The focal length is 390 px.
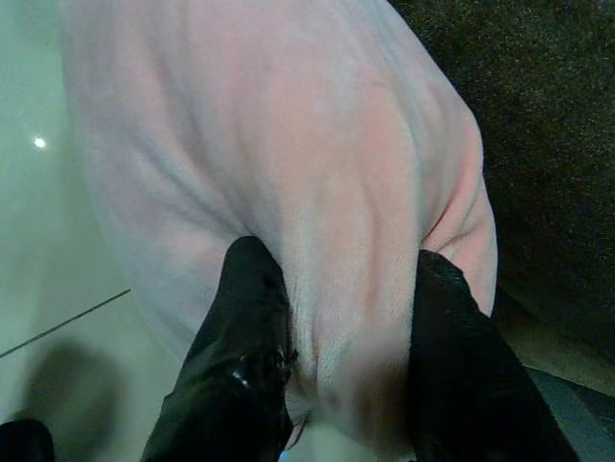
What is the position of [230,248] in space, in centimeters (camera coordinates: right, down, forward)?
(-1.6, 0.4, 8.1)

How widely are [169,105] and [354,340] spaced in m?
0.073

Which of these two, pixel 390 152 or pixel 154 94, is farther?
pixel 154 94

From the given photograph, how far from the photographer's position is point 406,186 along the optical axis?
7.2 centimetres

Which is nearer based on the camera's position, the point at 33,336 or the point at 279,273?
the point at 279,273

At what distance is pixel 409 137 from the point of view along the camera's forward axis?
73 mm

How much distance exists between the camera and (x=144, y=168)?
111 mm

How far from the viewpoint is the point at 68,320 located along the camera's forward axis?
1.485 ft

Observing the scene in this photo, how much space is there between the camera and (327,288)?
6.8cm

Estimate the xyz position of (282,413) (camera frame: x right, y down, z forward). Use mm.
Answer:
(-4, 28, 60)

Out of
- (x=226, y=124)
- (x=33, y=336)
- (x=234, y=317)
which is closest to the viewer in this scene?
(x=234, y=317)

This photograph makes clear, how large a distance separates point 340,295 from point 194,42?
6.5 cm

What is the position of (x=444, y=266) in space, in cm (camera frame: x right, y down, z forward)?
(2.4, 0.7, 6.9)

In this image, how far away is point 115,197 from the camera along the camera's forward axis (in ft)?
0.424

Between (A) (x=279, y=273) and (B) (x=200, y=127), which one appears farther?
(B) (x=200, y=127)

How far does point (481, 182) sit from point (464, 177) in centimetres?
1.5

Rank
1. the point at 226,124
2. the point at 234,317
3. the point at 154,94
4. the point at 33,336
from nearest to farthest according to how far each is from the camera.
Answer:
the point at 234,317
the point at 226,124
the point at 154,94
the point at 33,336

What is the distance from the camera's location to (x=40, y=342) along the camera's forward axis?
1.468 feet

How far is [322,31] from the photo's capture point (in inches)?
2.96

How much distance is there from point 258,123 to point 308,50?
1.7 centimetres

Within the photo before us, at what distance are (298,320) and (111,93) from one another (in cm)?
9.5

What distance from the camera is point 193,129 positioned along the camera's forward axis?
0.092m

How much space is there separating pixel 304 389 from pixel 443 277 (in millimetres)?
31
